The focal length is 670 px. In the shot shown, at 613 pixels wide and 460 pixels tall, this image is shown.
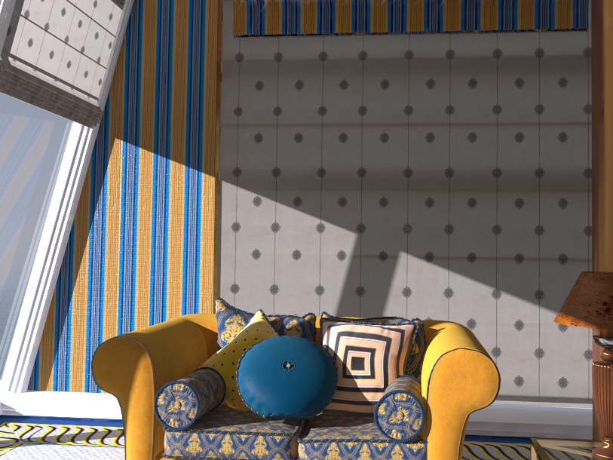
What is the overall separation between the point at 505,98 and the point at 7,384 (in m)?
4.38

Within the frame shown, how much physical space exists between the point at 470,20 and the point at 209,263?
2.70 metres

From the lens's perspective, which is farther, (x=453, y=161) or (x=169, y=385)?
(x=453, y=161)

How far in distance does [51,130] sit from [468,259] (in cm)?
2713

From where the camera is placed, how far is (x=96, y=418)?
4.85 m

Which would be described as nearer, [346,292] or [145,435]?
[145,435]

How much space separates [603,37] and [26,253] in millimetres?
28308

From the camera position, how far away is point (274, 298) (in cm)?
515

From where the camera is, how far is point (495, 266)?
494 centimetres

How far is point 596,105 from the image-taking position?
3.35 meters

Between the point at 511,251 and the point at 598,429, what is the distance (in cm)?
183

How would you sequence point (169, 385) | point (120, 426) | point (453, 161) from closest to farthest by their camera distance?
point (169, 385), point (120, 426), point (453, 161)

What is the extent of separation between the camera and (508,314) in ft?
16.2

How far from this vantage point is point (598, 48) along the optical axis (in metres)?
3.34

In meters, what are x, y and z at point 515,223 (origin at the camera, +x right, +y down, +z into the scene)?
(1.55, -0.05, 4.93)

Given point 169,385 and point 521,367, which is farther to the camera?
point 521,367

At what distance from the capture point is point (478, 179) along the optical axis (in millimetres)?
4978

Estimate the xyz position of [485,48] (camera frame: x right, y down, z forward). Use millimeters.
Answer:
(1355, -1370, 4996)

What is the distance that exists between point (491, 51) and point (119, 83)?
2.91m

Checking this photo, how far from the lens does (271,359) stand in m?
3.12

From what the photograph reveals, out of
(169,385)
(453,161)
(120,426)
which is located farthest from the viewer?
(453,161)

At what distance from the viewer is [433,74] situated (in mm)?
5040

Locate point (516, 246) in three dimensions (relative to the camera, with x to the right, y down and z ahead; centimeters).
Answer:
(156, 13, 493)
